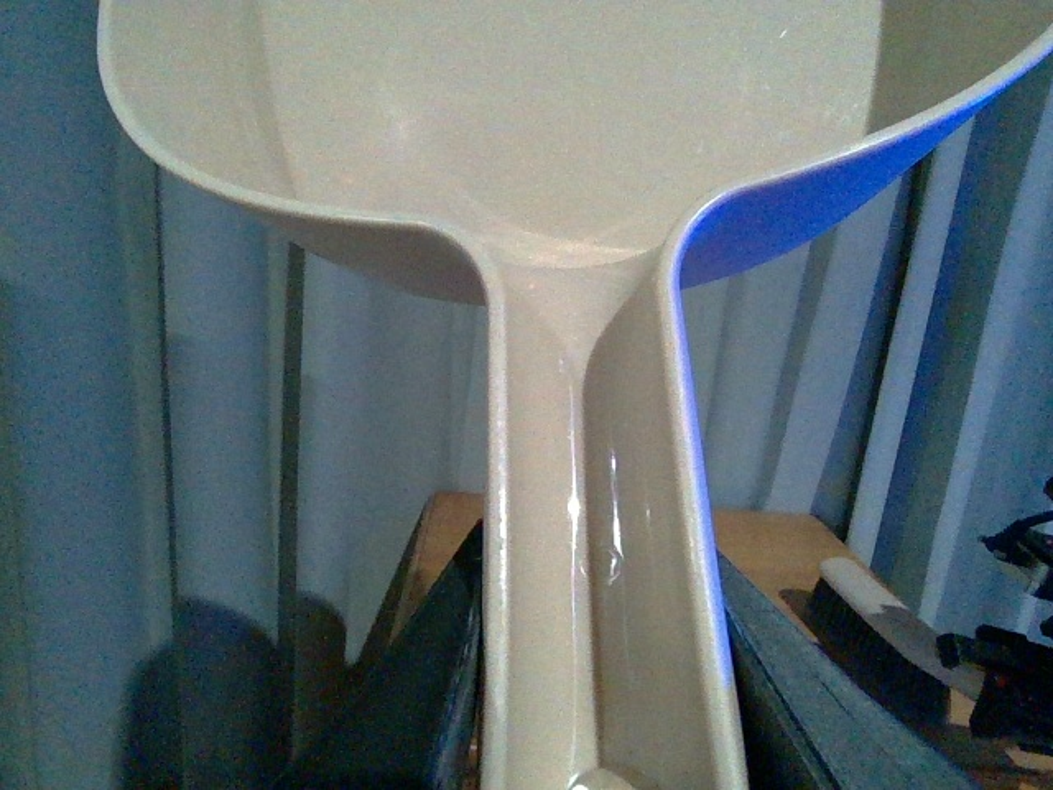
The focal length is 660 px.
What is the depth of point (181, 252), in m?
0.609
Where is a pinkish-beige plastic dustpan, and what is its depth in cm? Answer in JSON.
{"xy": [553, 163], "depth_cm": 18.0}
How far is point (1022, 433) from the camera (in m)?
0.727
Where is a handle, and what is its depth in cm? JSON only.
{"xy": [609, 665], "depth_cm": 8.7}
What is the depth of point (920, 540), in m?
0.764
